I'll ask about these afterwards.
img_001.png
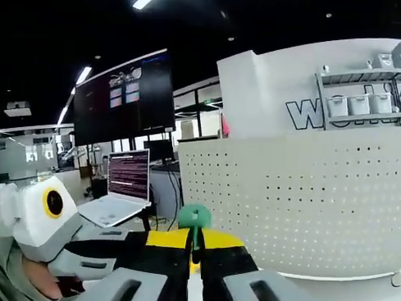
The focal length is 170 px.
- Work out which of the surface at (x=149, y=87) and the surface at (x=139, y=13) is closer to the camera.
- the surface at (x=149, y=87)
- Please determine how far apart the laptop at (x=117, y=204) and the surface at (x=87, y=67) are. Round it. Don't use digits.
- two hundred seventy-eight centimetres
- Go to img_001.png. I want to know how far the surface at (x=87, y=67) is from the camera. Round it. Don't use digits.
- two hundred twenty-eight centimetres
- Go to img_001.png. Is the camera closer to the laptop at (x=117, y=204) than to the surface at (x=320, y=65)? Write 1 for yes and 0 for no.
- 1
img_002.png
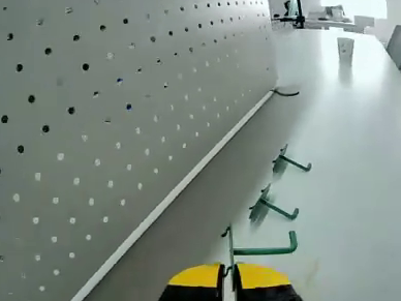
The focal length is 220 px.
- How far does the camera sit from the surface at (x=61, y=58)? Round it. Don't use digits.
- thirteen centimetres
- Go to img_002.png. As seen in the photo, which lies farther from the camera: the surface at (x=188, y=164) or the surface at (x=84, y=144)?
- the surface at (x=188, y=164)
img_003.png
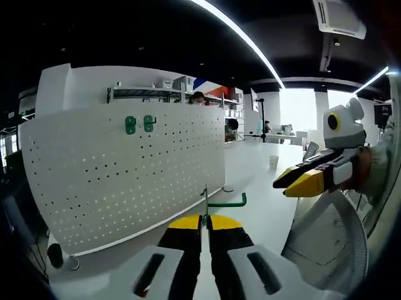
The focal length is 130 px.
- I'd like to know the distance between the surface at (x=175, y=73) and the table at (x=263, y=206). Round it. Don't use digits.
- three hundred sixty-eight centimetres
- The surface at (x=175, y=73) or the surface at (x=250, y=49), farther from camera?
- the surface at (x=175, y=73)
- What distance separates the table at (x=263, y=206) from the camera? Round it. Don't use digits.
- forty-three centimetres
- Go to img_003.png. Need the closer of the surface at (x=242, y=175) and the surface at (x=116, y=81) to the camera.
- the surface at (x=242, y=175)
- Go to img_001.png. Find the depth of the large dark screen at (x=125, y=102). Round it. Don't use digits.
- sixty-seven centimetres
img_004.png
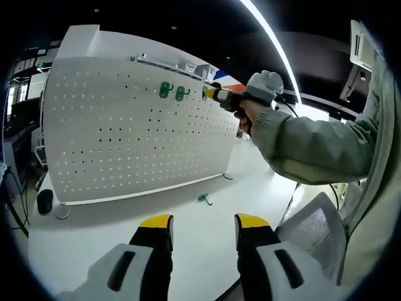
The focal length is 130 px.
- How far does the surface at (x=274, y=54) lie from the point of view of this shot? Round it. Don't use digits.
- two hundred seven centimetres
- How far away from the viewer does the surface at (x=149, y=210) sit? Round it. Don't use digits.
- thirty-two centimetres
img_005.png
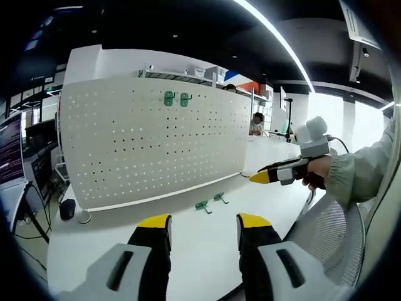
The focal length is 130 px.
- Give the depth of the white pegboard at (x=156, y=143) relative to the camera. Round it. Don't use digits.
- thirty-six centimetres
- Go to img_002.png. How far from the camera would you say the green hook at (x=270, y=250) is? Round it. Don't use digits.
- eighteen centimetres
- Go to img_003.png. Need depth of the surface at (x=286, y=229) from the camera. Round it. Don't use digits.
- twenty-nine centimetres
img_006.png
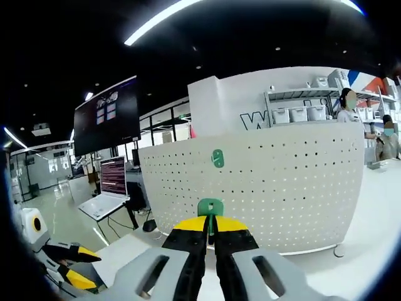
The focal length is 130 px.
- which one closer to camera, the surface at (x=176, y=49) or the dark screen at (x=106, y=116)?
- the dark screen at (x=106, y=116)
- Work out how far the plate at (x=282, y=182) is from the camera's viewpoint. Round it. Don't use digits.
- twenty-six centimetres
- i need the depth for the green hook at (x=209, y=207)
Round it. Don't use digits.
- twelve centimetres
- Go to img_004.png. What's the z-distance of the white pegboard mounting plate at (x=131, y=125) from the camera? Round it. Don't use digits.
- twenty-nine centimetres
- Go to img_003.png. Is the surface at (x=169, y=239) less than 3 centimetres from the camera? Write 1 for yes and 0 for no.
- 0
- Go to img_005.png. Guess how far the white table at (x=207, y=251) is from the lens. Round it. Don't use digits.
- twenty-three centimetres
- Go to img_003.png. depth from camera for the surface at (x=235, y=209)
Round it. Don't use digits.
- forty-four centimetres
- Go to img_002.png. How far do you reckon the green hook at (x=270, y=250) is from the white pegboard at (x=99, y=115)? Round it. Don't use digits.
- nineteen centimetres
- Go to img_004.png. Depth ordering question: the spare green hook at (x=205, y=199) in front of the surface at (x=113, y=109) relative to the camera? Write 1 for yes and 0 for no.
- 0
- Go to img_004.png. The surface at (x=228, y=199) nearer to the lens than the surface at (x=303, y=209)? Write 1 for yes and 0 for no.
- 0
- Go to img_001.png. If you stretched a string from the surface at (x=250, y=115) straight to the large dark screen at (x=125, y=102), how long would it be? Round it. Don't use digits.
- two hundred thirty-two centimetres
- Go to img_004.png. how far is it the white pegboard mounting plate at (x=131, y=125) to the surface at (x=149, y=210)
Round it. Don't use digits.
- twenty-three centimetres
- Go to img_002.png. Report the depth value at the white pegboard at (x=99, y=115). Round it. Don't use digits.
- seventeen centimetres
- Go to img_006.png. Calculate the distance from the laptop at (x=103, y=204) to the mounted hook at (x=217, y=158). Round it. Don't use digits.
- seventy centimetres
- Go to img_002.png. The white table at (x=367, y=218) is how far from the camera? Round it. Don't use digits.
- seventeen centimetres
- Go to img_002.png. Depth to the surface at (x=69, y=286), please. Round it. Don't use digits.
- sixteen centimetres
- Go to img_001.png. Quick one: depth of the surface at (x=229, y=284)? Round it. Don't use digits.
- five centimetres
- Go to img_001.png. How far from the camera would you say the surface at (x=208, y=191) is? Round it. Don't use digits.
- forty-seven centimetres
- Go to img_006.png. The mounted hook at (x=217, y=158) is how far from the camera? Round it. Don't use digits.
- thirty-two centimetres
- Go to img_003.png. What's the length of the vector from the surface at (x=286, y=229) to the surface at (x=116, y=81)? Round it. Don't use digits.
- three hundred nineteen centimetres
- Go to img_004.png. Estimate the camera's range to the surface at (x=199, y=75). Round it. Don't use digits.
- two hundred sixty-seven centimetres
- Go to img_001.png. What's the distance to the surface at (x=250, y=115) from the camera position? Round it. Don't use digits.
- two hundred sixty-seven centimetres
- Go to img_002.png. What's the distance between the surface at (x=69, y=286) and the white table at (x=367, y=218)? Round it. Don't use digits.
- thirty-one centimetres
